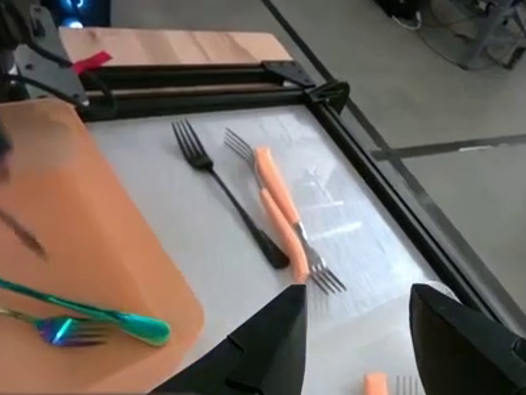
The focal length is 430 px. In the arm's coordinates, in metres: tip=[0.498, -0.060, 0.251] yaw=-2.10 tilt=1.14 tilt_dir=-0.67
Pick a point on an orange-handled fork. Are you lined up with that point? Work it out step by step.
Orange-handled fork: pixel (275, 198)
Spot straight below the gripper: below the image
Gap right in the image ≈ -0.003 m
Gap up in the image ≈ 0.280 m
Image right, in the arm's axes = (cos(yaw), sin(yaw)) = (cos(-2.10), sin(-2.10)) = (-0.505, -0.863)
Image up, in the arm's axes = (-sin(yaw), cos(yaw)) = (0.863, -0.505)
Move = gap right × image right + gap up × image up = -0.003 × (-0.505, -0.863) + 0.280 × (0.863, -0.505) = (0.243, -0.139) m
Goal = tip + move = (0.498, -0.060) + (0.243, -0.139) = (0.741, -0.199) m
Distance to move = √(0.243² + (-0.139)²) = 0.280 m
Lined up (within 0.02 m)? 0.280 ≥ 0.02, so no
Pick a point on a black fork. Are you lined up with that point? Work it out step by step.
Black fork: pixel (191, 145)
Spot straight below the gripper: below the image
Gap right in the image ≈ -0.102 m
Gap up in the image ≈ 0.332 m
Image right, in the arm's axes = (cos(yaw), sin(yaw)) = (cos(-2.10), sin(-2.10)) = (-0.505, -0.863)
Image up, in the arm's axes = (-sin(yaw), cos(yaw)) = (0.863, -0.505)
Move = gap right × image right + gap up × image up = -0.102 × (-0.505, -0.863) + 0.332 × (0.863, -0.505) = (0.338, -0.080) m
Goal = tip + move = (0.498, -0.060) + (0.338, -0.080) = (0.836, -0.140) m
Distance to move = √(0.338² + (-0.080)²) = 0.347 m
Lined up (within 0.02 m)? 0.347 ≥ 0.02, so no
